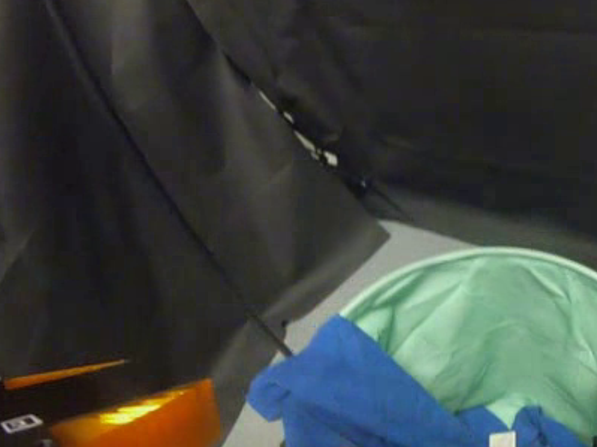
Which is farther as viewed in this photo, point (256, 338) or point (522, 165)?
point (256, 338)

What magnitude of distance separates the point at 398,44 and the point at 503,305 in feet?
1.833

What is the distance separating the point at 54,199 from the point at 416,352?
0.835 metres

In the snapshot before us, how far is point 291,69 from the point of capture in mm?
1032

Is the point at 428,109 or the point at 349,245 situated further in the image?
the point at 349,245

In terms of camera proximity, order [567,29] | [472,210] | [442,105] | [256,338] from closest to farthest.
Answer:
[567,29], [442,105], [472,210], [256,338]

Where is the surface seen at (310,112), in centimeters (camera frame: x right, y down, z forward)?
(1.7, -29.7, 112.4)

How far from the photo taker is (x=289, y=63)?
1018 millimetres

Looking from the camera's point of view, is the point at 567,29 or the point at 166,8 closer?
the point at 567,29

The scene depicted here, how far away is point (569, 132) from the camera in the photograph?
0.749m

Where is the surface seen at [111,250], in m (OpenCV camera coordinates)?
(-0.448, 0.061, 1.069)

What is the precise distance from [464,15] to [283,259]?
83.3cm

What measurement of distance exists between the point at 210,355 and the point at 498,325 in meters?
0.872

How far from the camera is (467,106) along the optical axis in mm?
844

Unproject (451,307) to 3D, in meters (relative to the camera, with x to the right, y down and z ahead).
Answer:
(0.207, 0.131, 0.622)

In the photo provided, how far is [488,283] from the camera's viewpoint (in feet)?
1.949

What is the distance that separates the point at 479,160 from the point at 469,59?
28.0cm

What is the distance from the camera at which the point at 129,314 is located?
3.672 feet

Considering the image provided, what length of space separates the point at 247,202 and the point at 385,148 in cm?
36.5

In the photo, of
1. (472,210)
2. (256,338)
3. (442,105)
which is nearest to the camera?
(442,105)

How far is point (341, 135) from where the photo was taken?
44.57 inches

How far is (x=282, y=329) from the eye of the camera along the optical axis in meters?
1.333

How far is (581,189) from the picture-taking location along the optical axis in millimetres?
835
